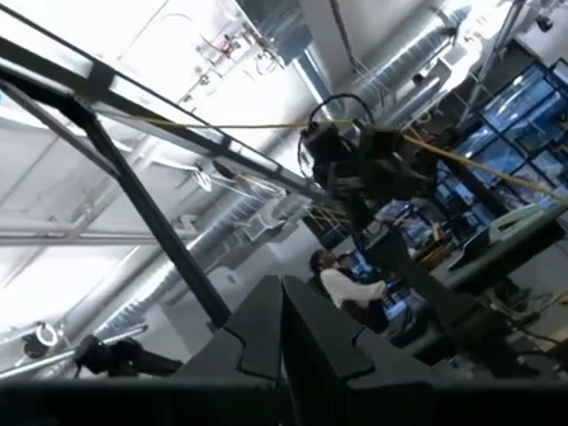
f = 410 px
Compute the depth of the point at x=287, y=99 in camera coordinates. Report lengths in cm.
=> Somewhere near 491 centimetres.
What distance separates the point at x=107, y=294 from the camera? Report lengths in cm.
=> Roughly 528 centimetres from the viewpoint.
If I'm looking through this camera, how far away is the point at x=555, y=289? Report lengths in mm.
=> It's roughly 3562 millimetres from the lens.
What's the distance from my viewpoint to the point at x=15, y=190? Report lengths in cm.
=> 331 centimetres.
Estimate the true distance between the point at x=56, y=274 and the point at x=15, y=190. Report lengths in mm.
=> About 1450 millimetres.
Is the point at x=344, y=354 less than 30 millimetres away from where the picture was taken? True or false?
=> False
